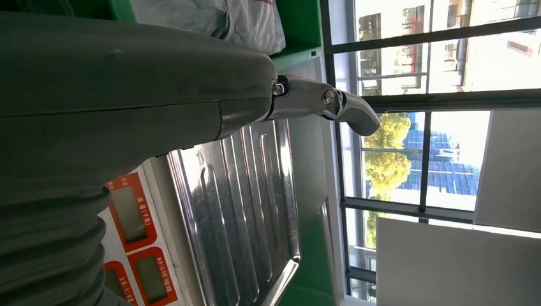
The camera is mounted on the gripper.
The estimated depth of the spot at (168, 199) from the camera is 0.238 m.
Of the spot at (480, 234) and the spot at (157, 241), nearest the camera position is the spot at (157, 241).
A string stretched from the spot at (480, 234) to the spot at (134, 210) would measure 3.390 m.
